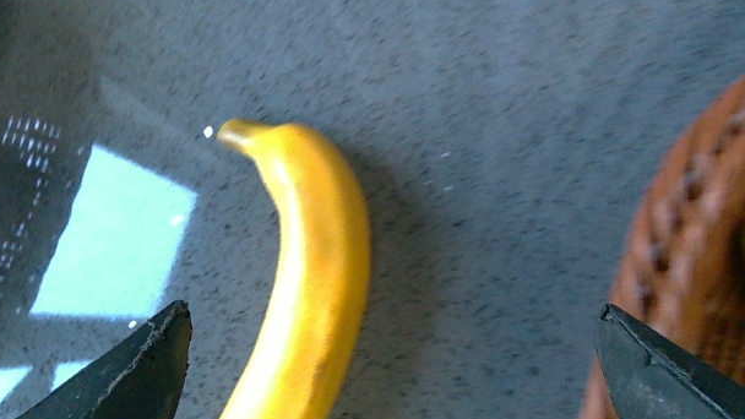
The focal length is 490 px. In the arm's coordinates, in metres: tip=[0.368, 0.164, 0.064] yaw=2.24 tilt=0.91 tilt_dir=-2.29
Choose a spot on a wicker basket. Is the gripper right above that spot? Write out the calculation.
Wicker basket: at (680, 278)
Spot straight below the gripper: (428, 356)
Offset right in the image ≈ 0.076 m
Offset up in the image ≈ 0.017 m
Image right, in the arm's axes = (cos(yaw), sin(yaw)) = (cos(2.24), sin(2.24)) = (-0.620, 0.784)
Image up, in the arm's axes = (-sin(yaw), cos(yaw)) = (-0.784, -0.620)
Move = offset right × image right + offset up × image up = 0.076 × (-0.620, 0.784) + 0.017 × (-0.784, -0.620) = (-0.060, 0.049) m
New position = tip + move = (0.368, 0.164) + (-0.060, 0.049) = (0.308, 0.213) m
Length of the move = √((-0.060)² + 0.049²) = 0.077 m
Lined up (within 0.02 m)? 0.077 ≥ 0.02, so no
